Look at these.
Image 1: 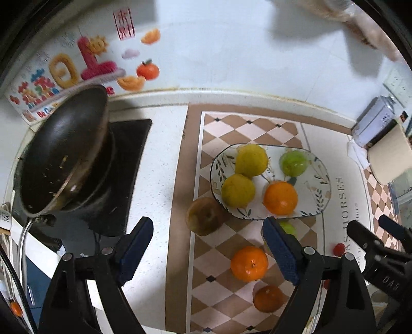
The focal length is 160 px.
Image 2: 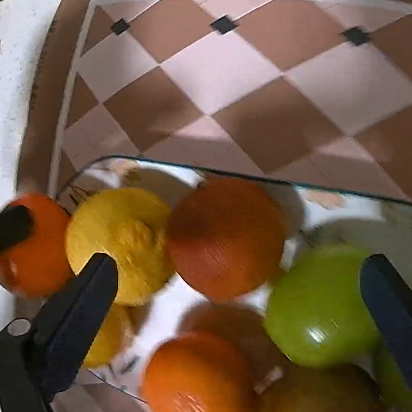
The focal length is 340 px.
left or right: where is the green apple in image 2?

right

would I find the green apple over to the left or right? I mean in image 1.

right

